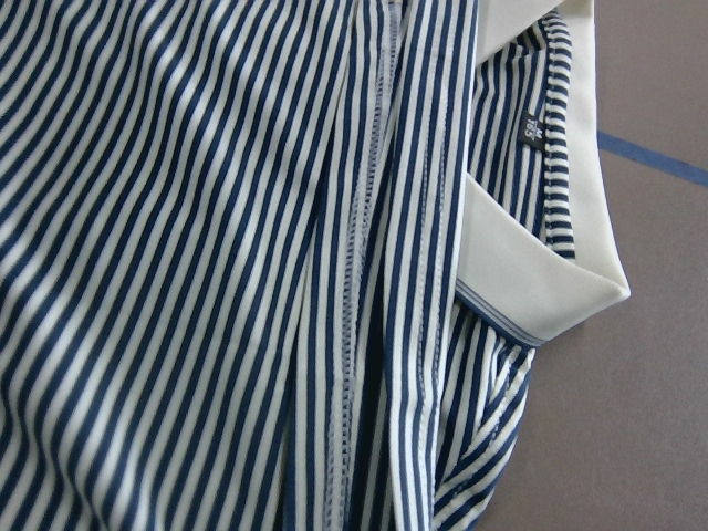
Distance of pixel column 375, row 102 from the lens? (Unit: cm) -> 21.3 cm
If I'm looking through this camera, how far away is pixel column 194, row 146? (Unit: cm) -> 18.9 cm
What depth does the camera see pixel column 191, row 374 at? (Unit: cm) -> 16.4 cm
